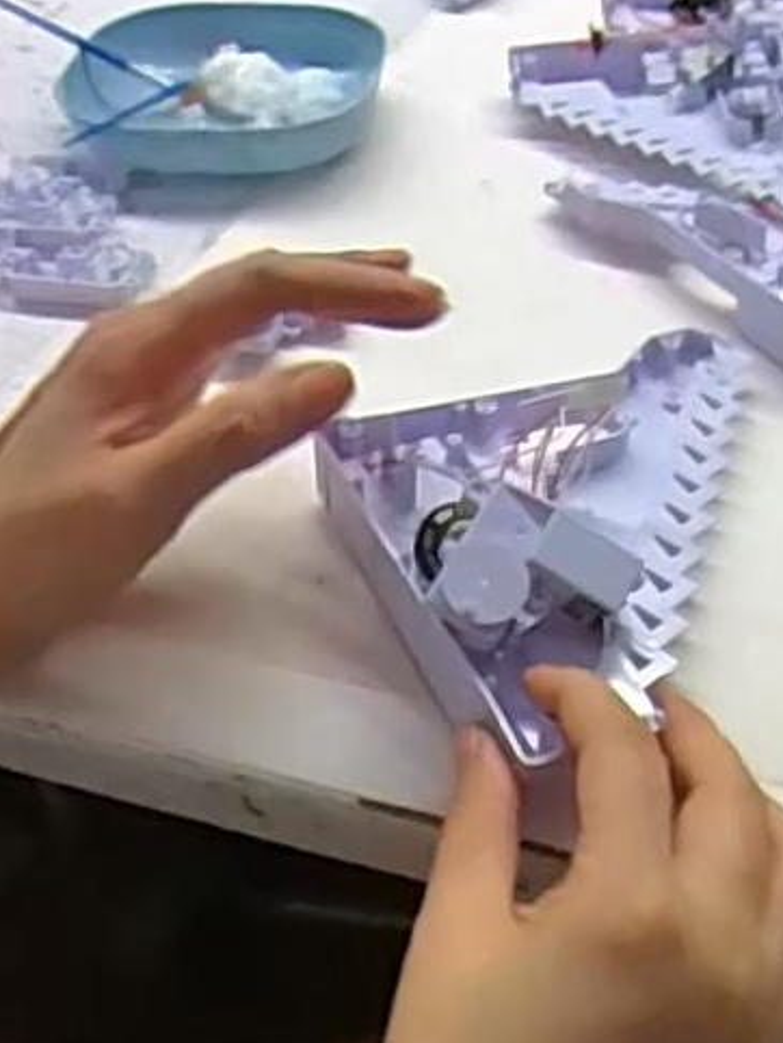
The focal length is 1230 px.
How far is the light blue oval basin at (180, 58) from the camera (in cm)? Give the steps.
Opposite edges: (56, 84), (380, 84)
Actual span ≈ 15.2 cm
Span in the image = 380 - 56 = 324 px
Distance from the camera = focal length × actual span / span in the image = 1230 × 15.2 / 324 = 57.7 cm
